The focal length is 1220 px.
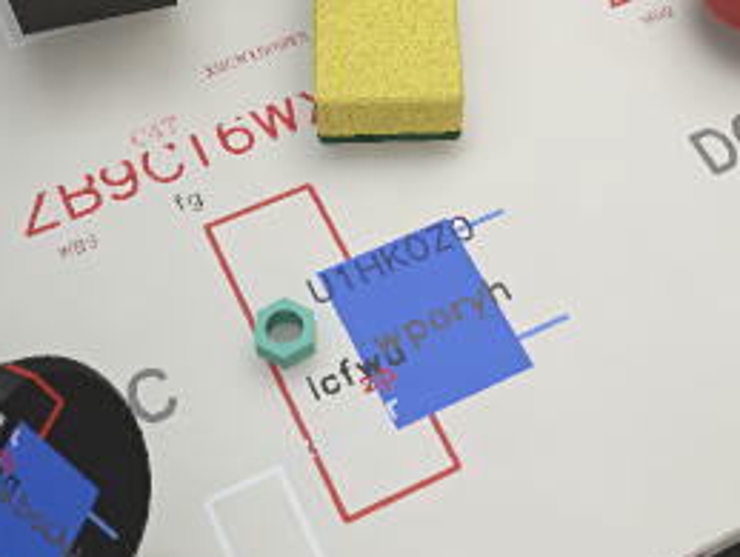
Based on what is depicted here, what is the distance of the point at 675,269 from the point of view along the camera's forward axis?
560 mm

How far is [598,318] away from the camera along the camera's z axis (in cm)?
54.9

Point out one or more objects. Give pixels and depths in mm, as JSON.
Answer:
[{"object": "sponge", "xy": [387, 35], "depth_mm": 581}, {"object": "nut", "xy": [275, 318], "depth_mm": 545}]

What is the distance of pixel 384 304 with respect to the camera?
0.56 meters

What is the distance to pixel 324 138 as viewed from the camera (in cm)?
59.1
